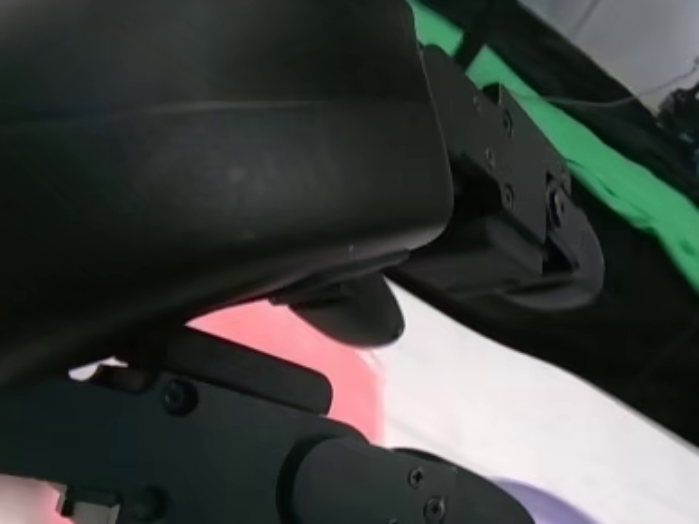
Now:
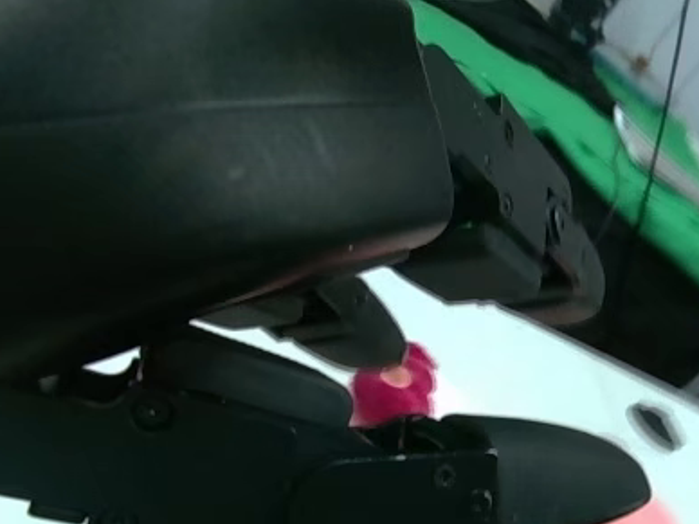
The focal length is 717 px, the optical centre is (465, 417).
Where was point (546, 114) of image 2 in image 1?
[652, 214]
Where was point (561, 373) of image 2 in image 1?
[647, 454]
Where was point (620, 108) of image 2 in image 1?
out of view
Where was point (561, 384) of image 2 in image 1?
[647, 464]
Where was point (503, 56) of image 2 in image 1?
[616, 155]
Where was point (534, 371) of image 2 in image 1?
[623, 449]
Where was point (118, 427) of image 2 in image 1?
on the gripper
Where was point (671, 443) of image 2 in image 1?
out of view
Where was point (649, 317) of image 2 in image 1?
out of view
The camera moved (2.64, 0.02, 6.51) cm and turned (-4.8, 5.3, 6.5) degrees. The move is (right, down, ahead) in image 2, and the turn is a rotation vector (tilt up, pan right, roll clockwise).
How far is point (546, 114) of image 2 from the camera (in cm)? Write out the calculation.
Same point in image 1: (652, 214)
Lens distortion: small
Corrected for the turn = (652, 214) rotated by (4.8, -5.3, -6.5) degrees = (559, 135)
Parallax in y = 135 - 114 = 21 px
Pixels from centre = 135 - 417 = -282 px
Depth = (focal length * move down - pixels from centre * move ahead) / parallax = (717 * 0.02 - (-282) * 6.51) / 21 = (14.34 - (-1835.82)) / 21 = 1850.16 / 21 = 88.1 cm
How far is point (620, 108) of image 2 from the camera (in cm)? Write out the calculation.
Same point in image 1: out of view, so can't triangulate
Depth by eye: about 119.2 cm
